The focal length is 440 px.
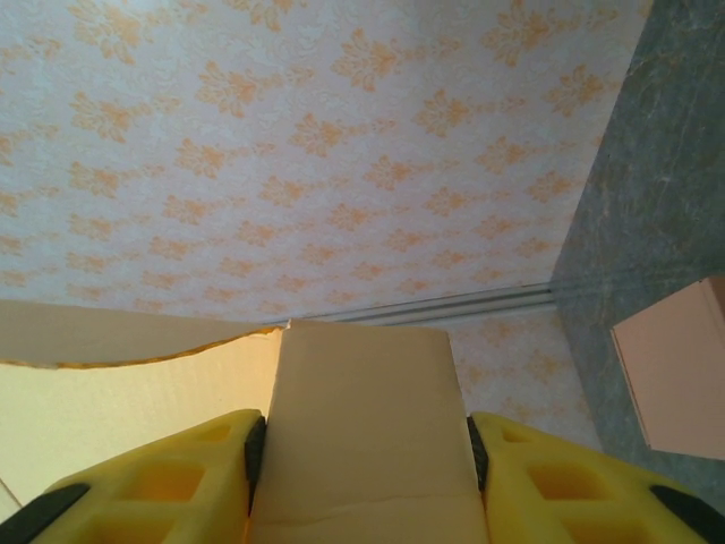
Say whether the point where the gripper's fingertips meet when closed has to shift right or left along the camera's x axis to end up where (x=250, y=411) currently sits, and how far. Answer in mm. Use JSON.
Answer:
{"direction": "left", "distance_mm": 24}

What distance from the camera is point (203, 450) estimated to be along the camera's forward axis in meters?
0.073

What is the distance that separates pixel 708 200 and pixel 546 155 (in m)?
0.198

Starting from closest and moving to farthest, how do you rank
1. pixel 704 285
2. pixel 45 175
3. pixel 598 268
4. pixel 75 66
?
pixel 704 285, pixel 75 66, pixel 45 175, pixel 598 268

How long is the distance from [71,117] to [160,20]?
0.456ft

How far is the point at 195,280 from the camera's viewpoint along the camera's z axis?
26.35 inches

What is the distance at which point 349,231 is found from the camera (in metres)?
0.588

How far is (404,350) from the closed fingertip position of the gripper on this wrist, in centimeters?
2.0

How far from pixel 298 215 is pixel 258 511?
493mm

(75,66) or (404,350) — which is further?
(75,66)

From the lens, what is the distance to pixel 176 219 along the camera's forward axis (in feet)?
1.758

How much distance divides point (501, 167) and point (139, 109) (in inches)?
14.55

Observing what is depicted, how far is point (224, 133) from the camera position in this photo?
0.426 m

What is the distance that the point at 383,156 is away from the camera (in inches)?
18.50

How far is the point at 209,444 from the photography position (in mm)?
76

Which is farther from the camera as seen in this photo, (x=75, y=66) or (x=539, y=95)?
(x=539, y=95)

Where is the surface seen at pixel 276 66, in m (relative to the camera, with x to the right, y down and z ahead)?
(-0.075, -0.169, 0.368)

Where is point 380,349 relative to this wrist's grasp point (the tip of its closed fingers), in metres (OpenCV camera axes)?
(0.003, -0.017, 0.006)

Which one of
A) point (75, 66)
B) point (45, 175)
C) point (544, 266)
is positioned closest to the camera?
point (75, 66)

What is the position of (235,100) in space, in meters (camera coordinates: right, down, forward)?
(-0.118, -0.150, 0.394)

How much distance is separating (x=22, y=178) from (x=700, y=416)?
628mm

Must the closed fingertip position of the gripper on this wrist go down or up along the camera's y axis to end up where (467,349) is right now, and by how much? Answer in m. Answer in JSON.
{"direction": "down", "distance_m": 0.105}

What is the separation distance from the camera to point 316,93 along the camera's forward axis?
15.53 inches

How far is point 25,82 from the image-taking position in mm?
362

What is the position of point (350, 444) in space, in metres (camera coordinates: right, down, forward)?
(-0.003, 0.033, 0.082)

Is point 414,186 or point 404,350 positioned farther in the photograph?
point 414,186

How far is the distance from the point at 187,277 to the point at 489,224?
443 millimetres
